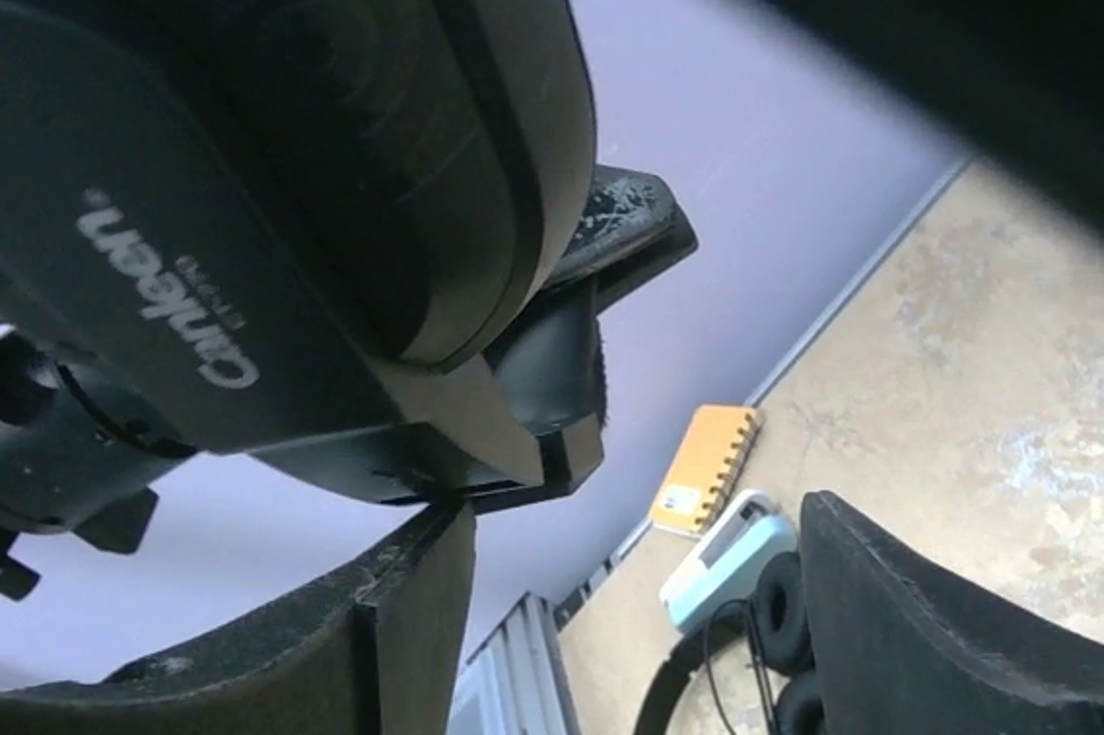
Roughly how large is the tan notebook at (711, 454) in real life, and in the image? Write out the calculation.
Real size ≈ 10.8 cm
Endpoints: (676, 531), (735, 406)
Apparent size = √((735 − 676)² + (531 − 406)²) = 138 px
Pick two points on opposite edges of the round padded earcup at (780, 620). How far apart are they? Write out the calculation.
Real size ≈ 6.4 cm
Endpoints: (771, 558), (788, 674)
Apparent size = √((788 − 771)² + (674 − 558)²) = 117 px
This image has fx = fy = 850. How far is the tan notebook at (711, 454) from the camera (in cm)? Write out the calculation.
Distance from the camera = focal length × real size ÷ apparent size = 850 × 10.8 ÷ 138 = 66.5 cm
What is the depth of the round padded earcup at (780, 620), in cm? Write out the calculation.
Distance from the camera = focal length × real size ÷ apparent size = 850 × 6.4 ÷ 117 = 46.5 cm
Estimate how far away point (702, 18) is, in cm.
57.7
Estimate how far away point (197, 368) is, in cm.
9.9
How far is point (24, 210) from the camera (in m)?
0.080
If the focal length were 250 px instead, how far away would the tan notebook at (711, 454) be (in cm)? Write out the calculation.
Distance from the camera = focal length × real size ÷ apparent size = 250 × 10.8 ÷ 138 = 19.6 cm
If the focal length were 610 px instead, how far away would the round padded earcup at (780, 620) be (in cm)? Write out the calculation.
Distance from the camera = focal length × real size ÷ apparent size = 610 × 6.4 ÷ 117 = 33.4 cm
